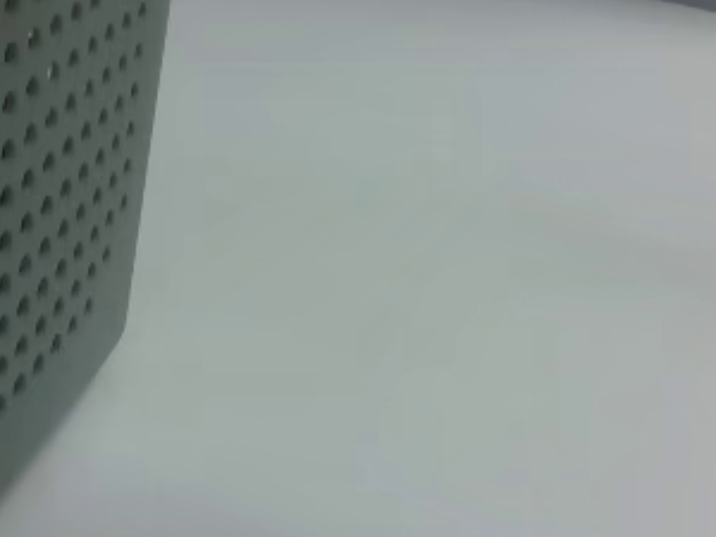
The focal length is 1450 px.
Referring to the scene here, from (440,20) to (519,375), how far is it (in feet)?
1.06

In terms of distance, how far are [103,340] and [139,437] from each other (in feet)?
0.09

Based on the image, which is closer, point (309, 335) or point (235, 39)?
point (309, 335)

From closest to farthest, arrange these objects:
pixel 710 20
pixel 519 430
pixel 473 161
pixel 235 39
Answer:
pixel 519 430
pixel 473 161
pixel 235 39
pixel 710 20

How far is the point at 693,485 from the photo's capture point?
398 mm

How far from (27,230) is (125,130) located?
0.173ft

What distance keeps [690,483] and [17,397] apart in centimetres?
18.3

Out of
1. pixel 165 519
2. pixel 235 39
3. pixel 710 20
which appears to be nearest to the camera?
pixel 165 519

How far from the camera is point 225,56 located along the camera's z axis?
634 millimetres

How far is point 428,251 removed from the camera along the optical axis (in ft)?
1.62

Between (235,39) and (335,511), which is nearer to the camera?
(335,511)

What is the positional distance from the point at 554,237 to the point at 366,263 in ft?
0.25

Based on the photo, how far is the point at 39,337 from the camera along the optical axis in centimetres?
32.2

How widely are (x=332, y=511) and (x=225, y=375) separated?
6.3cm

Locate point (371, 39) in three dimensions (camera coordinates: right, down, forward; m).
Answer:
(0.006, -0.106, 0.681)

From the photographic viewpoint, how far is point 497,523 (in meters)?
0.37

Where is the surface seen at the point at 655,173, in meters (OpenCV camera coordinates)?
(0.114, -0.037, 0.583)

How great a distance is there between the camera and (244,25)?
67.3 cm

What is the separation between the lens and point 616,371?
444mm

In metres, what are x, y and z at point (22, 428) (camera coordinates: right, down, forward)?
(-0.077, 0.037, 0.328)

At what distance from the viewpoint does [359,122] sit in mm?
585

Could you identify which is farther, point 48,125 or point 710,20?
point 710,20

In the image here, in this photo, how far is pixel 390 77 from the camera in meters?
0.64
